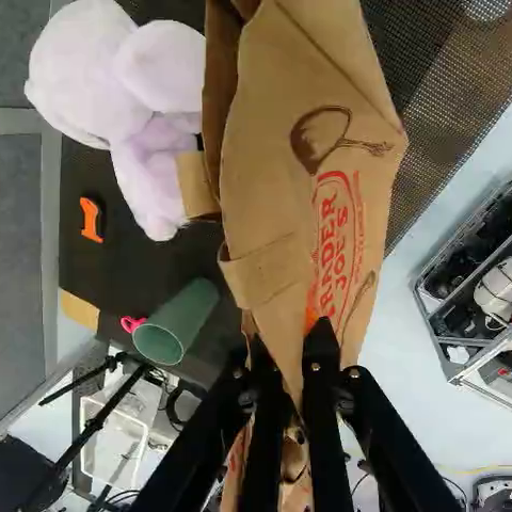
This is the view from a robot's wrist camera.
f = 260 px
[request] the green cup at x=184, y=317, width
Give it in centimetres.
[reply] Approximately 8 cm.
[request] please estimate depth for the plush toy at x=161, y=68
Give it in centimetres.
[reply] Estimated at 25 cm.
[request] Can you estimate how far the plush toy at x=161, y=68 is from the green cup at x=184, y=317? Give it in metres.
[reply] It comes to 0.35 m.
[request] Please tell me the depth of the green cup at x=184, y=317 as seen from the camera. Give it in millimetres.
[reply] 442 mm from the camera.
